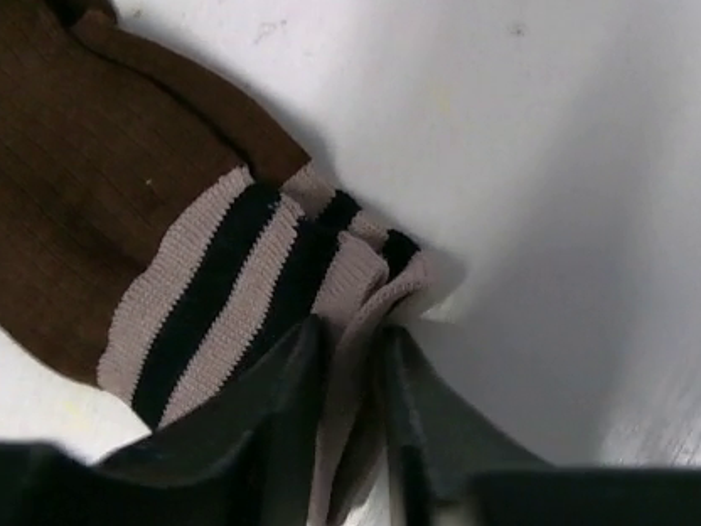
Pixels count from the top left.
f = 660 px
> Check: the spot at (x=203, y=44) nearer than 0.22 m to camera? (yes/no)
Yes
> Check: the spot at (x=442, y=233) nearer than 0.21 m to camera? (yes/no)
Yes
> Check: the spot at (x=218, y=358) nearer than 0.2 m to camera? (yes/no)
Yes
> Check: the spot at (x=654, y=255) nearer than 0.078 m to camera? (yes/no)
No
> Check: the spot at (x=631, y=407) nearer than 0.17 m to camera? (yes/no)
Yes
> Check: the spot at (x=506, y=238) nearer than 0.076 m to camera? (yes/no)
No
